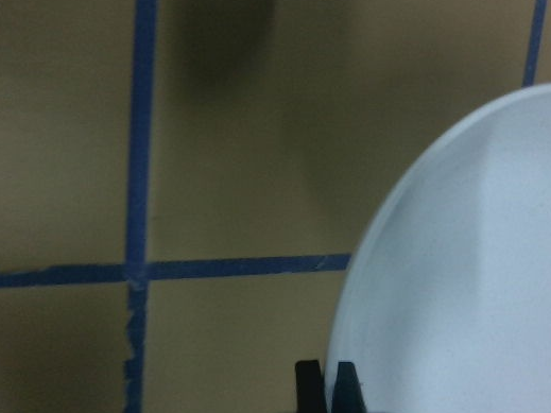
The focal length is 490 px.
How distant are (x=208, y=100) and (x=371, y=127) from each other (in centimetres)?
9.6

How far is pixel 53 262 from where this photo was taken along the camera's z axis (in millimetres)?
237

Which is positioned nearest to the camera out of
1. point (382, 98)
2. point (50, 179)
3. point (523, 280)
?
point (523, 280)

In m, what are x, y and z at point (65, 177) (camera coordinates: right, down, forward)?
(-0.098, -0.013, 0.232)

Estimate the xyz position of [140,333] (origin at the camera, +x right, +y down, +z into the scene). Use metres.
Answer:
(-0.070, 0.067, 0.257)

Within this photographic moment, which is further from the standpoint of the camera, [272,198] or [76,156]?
[272,198]

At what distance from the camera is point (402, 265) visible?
179mm

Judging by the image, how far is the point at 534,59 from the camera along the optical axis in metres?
0.320

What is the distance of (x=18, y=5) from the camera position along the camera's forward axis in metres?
0.215

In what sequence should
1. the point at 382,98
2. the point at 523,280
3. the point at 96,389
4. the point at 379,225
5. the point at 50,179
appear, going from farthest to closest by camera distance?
the point at 382,98, the point at 96,389, the point at 50,179, the point at 523,280, the point at 379,225

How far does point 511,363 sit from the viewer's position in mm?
201

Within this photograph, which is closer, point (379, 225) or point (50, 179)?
point (379, 225)

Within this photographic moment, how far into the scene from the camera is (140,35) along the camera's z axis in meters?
0.234

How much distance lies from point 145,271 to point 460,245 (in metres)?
0.153

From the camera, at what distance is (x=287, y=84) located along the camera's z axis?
263 mm

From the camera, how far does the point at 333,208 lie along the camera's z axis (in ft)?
0.937

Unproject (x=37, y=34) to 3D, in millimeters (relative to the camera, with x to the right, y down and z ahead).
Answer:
(-104, -75, 219)

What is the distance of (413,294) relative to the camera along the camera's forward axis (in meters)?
0.183

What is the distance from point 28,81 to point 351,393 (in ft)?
0.620

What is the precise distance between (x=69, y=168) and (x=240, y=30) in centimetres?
10.7

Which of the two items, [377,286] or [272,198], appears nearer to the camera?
[377,286]

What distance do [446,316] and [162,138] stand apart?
154mm
